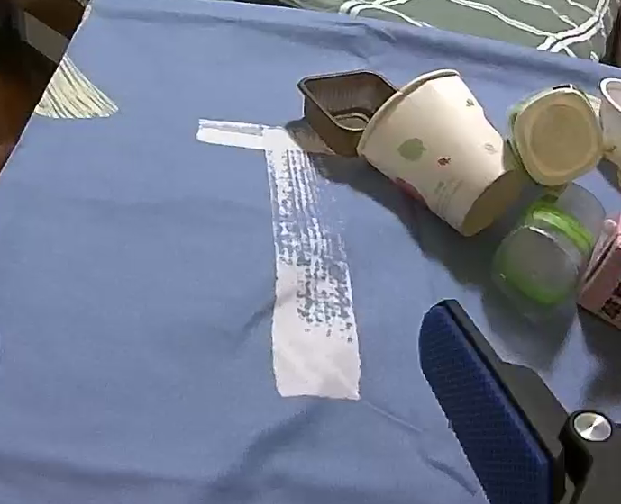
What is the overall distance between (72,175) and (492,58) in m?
0.40

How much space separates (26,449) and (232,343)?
10.0cm

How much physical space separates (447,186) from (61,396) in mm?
222

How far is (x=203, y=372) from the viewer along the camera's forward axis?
0.23 meters

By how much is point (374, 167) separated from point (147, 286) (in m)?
0.17

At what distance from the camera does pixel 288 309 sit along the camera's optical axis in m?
0.26

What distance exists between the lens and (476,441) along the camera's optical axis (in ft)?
0.31

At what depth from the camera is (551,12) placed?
1.28 meters

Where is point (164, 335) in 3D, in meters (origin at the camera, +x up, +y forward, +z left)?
(-0.038, 0.236, 0.063)

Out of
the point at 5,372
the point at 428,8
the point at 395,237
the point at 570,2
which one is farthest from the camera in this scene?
the point at 570,2

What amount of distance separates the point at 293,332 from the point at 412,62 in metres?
0.31

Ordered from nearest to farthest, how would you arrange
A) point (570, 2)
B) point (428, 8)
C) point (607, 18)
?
point (428, 8) → point (570, 2) → point (607, 18)

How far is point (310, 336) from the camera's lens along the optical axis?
254 mm

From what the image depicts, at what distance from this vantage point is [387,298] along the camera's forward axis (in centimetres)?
28.0

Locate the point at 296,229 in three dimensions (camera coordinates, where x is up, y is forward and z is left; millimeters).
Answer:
(12, 300, 8)

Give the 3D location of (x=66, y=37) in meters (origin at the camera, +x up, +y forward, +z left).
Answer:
(0.633, 1.440, 0.716)

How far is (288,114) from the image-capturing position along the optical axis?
378mm

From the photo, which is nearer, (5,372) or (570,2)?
(5,372)

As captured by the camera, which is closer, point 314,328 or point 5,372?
point 5,372

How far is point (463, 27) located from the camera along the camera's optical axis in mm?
1038

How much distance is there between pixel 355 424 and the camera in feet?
0.74

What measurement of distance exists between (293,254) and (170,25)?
0.826 ft

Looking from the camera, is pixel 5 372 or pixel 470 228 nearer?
pixel 5 372
